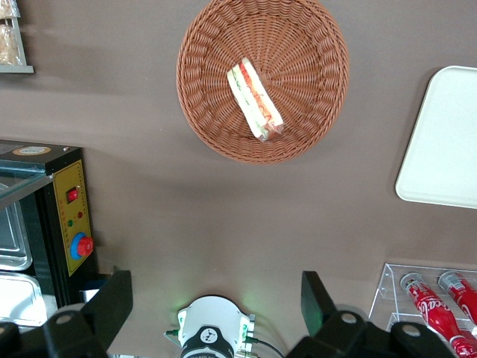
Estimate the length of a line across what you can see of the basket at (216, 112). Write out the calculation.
Actual span ~ 29.4 cm
Edge pixels: (177, 82), (348, 82)
Span in pixels = 348 - 177 = 171 px
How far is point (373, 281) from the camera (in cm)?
69.3
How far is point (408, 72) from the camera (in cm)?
52.2
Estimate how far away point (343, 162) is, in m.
0.589
